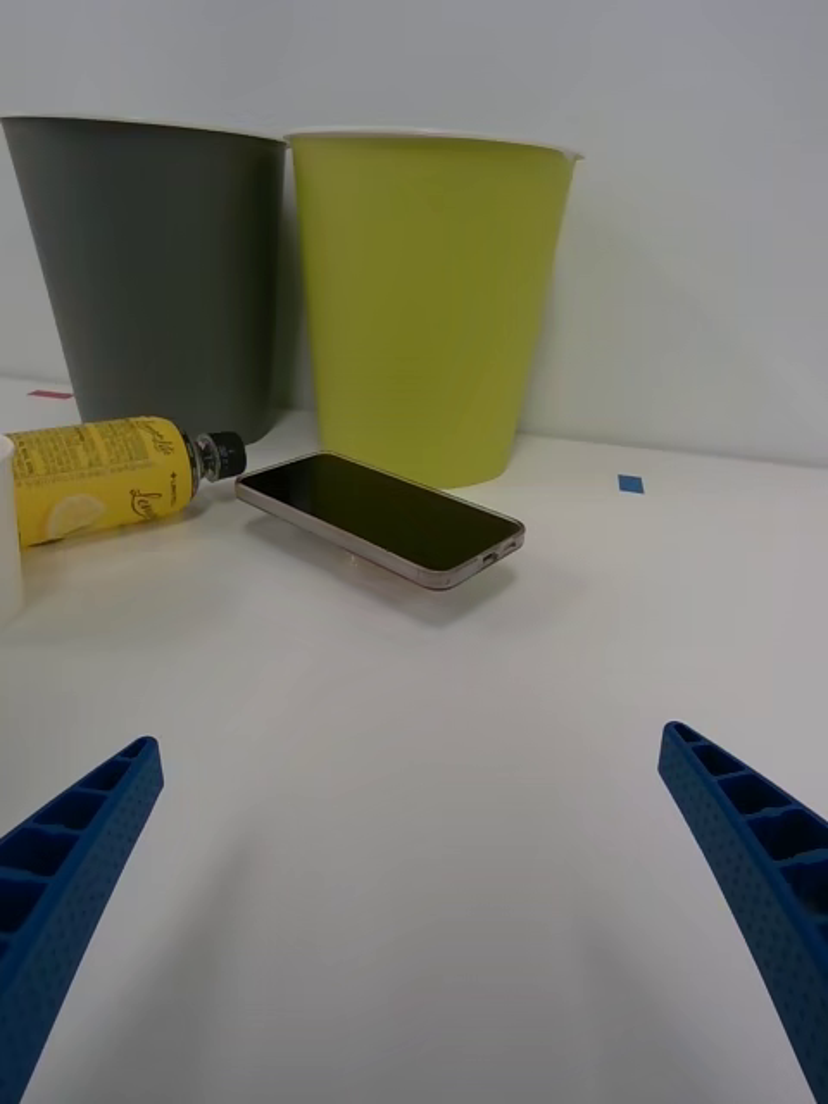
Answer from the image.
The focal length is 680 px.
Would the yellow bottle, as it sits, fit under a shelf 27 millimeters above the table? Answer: Nope.
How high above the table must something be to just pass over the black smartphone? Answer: 40 millimeters.
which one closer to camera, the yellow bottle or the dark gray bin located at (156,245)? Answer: The yellow bottle.
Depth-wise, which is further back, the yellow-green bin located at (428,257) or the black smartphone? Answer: The yellow-green bin.
